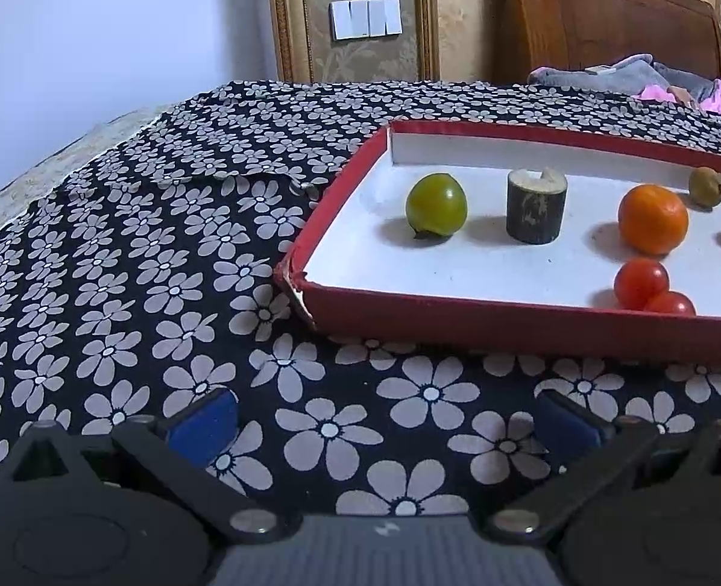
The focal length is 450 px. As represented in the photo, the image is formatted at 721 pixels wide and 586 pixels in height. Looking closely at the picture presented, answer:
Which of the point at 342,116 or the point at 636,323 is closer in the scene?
the point at 636,323

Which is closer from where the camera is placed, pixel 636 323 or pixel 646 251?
pixel 636 323

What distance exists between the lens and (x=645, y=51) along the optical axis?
126.0cm

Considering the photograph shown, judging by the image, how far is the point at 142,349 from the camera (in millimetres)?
192

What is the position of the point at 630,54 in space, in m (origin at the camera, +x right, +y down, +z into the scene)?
(0.954, -0.851, 1.223)

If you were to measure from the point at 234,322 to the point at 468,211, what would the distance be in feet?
0.514

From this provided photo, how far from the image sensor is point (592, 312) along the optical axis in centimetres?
14.8

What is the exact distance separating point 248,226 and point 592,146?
0.250m

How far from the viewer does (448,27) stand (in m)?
1.009

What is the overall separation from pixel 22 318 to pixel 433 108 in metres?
0.449

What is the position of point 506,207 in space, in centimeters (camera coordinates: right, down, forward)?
(9.2, -5.4, 27.1)

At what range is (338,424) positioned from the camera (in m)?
0.154

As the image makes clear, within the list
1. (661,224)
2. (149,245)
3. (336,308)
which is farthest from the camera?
(149,245)

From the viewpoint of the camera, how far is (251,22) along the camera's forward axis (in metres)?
0.835

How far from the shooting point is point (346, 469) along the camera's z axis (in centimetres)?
13.7

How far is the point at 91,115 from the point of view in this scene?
2.377 feet

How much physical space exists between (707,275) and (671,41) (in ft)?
6.182

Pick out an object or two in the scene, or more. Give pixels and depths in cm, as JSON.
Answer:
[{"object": "red tray", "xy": [581, 323], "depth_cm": 15.3}, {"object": "wooden headboard", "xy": [598, 19], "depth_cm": 110.6}, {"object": "green tomato", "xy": [434, 205], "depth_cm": 23.5}, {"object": "upright cane stub", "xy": [535, 205], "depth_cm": 22.5}]
